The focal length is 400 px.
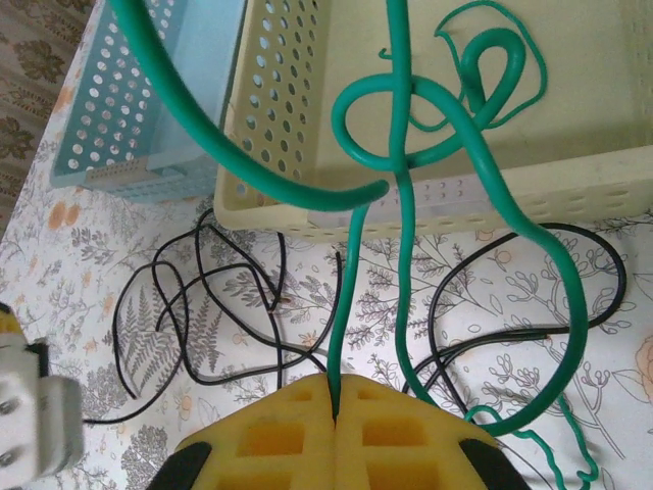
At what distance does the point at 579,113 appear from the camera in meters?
0.209

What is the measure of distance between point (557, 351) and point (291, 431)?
0.547 ft

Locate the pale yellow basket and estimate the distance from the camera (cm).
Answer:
[296,133], 27.8 cm

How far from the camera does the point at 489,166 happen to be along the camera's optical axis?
77 millimetres

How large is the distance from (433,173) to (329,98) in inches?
4.27

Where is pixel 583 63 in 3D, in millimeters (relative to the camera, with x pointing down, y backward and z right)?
(-99, -215, 139)

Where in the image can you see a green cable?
(404,205)

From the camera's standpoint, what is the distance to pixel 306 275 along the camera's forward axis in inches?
10.93

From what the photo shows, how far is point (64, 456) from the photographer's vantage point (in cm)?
16.7

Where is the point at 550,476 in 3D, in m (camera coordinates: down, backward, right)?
(0.105, -0.178, 0.100)

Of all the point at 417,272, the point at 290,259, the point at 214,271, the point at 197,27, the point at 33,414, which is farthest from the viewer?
the point at 197,27

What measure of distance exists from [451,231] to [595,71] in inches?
4.45

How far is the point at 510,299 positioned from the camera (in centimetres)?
20.6

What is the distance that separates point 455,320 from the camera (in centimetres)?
21.8

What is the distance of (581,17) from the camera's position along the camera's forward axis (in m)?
0.222

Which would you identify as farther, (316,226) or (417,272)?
(417,272)

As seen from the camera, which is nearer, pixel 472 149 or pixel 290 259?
pixel 472 149

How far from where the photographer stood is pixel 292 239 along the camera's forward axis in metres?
0.293

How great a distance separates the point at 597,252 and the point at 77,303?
0.466 meters
